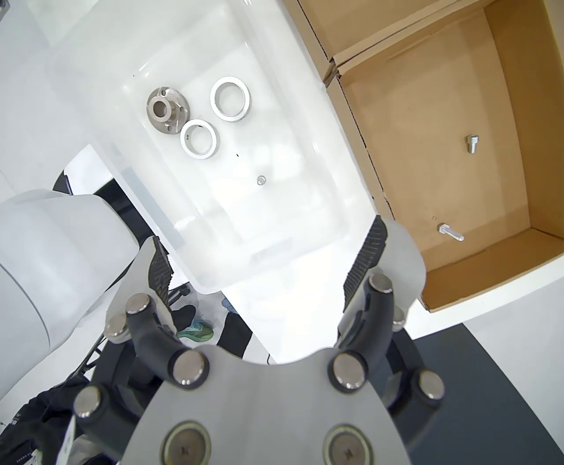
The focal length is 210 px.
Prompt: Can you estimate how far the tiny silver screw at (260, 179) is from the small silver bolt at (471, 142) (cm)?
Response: 28.2

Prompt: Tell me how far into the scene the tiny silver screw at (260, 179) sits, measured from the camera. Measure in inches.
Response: 11.7

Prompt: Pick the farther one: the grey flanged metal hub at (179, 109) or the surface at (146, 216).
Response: grey flanged metal hub at (179, 109)

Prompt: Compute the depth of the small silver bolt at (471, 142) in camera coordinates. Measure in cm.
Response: 24.8

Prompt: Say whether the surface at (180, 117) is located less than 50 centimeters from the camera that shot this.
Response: yes

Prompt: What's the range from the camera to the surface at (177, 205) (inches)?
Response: 12.7

